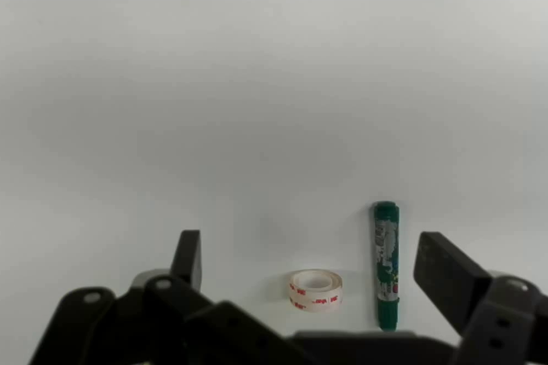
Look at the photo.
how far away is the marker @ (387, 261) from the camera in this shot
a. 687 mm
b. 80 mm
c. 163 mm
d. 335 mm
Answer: d.
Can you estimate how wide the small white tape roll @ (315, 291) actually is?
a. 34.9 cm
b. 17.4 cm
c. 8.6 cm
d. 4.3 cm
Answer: d.
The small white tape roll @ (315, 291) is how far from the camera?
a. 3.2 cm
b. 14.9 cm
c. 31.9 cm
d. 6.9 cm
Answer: c.
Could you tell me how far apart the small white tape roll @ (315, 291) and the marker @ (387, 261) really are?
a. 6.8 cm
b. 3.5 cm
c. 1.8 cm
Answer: a.
